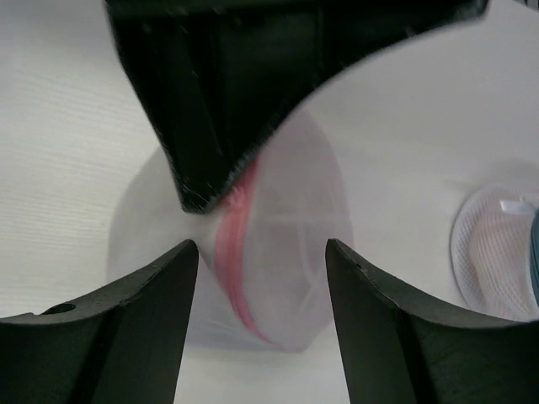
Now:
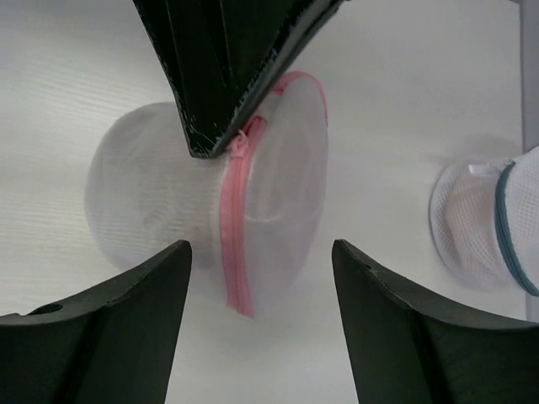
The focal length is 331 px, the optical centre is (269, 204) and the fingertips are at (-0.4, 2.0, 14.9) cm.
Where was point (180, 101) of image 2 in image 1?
[174, 164]
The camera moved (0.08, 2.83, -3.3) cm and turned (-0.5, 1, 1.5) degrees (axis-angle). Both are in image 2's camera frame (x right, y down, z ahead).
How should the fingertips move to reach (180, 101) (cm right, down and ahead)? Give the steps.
Same point in image 1: (174, 164)
Lens distortion: small
Without the rotation = (174, 164) rotated by (0.5, -1, -1.5) degrees = (167, 163)
Shift in y = 163 - 101 = 62 px
Pixels from centre = 163 - 204 = -41 px
Depth = (focal length * move down - pixels from centre * move ahead) / shift = (331 * 2.83 - (-41) * (-3.3)) / 62 = (936.73 - 135.3) / 62 = 801.43 / 62 = 12.9 cm
Right of the camera = (x - centre x) * depth / focal length = (180 - 269) * 12.9 / 331 = -3.5 cm
Down from the camera = (y - centre y) * depth / focal length = (101 - 204) * 12.9 / 331 = -4.0 cm
Offset = (right, down, depth) - fingertips = (-3.5, -4.0, 12.9) - (-0.4, 2.0, 14.9) = (-3.1, -6.0, -2.0) cm
Between the fingers? no
